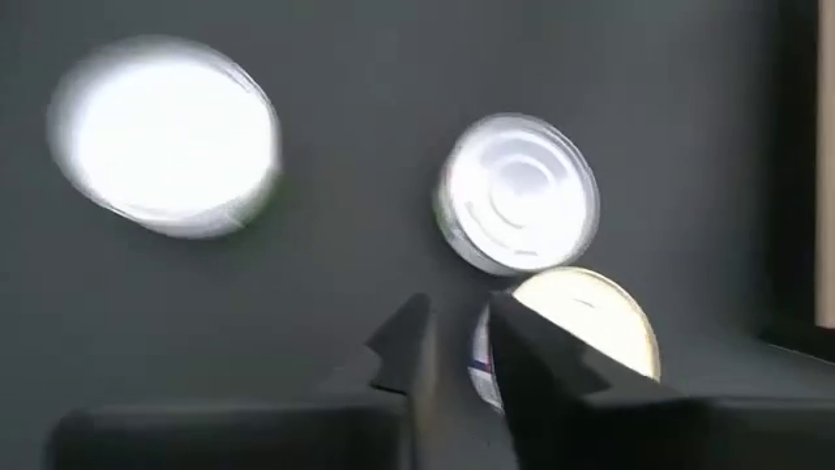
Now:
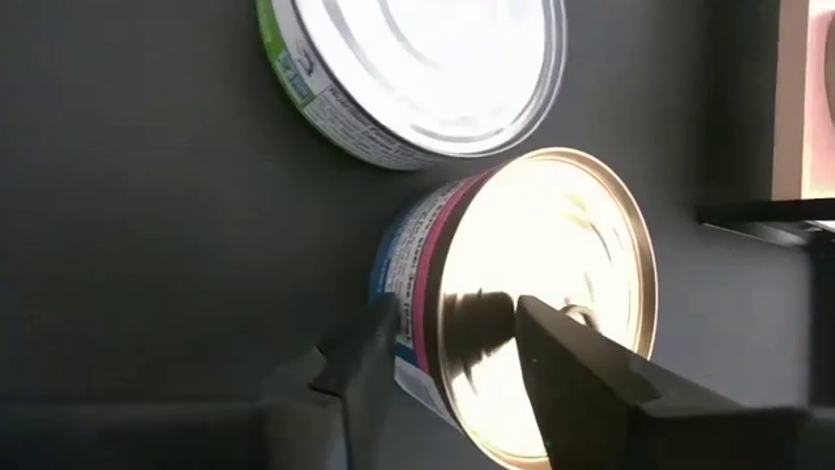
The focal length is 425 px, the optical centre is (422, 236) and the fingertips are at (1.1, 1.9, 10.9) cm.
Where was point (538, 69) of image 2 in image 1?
[580, 229]
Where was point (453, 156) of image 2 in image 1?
[521, 269]
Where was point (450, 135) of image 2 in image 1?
[523, 260]
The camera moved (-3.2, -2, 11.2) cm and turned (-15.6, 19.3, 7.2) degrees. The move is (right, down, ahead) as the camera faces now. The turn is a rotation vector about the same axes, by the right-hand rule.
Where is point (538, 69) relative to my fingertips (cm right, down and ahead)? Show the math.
In image 1: (580, 229)
Lens distortion: small
With the camera's turn undone = (580, 229) rotated by (15.6, -19.3, -7.2) degrees = (424, 102)
Parallax in x = 424 - 538 = -114 px
Pixels from centre = 424 - 422 = 2 px
Depth = (focal length × move right - pixels from centre × move ahead) / parallax = (425 × (-3.2) - 2 × 11.2) / (-114) = (-1360 - 22.4) / (-114) = -1382.4 / (-114) = 12.1 cm
Right of the camera = (x - centre x) × depth / focal length = (538 - 422) × 12.1 / 425 = 3.3 cm
Down from the camera = (y - centre y) × depth / focal length = (69 - 236) × 12.1 / 425 = -4.8 cm
From the fingertips = (right, down, depth) - fingertips = (3.3, -4.8, 12.1) - (1.1, 1.9, 10.9) = (2.2, -6.7, 1.2) cm
Would closing now pinch that exact spot? no
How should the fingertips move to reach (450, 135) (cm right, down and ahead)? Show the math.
In image 1: (523, 260)
Lens distortion: small
With the camera's turn undone = (523, 260) rotated by (15.6, -19.3, -7.2) degrees = (373, 139)
Parallax in x = 373 - 450 = -77 px
Pixels from centre = 373 - 422 = -49 px
Depth = (focal length × move right - pixels from centre × move ahead) / parallax = (425 × (-3.2) - (-49) × 11.2) / (-77) = (-1360 - (-548.8)) / (-77) = -811.2 / (-77) = 10.5 cm
Right of the camera = (x - centre x) × depth / focal length = (450 - 422) × 10.5 / 425 = 0.7 cm
Down from the camera = (y - centre y) × depth / focal length = (135 - 236) × 10.5 / 425 = -2.5 cm
From the fingertips = (right, down, depth) - fingertips = (0.7, -2.5, 10.5) - (1.1, 1.9, 10.9) = (-0.4, -4.4, -0.4) cm
Would closing now pinch that exact spot? no
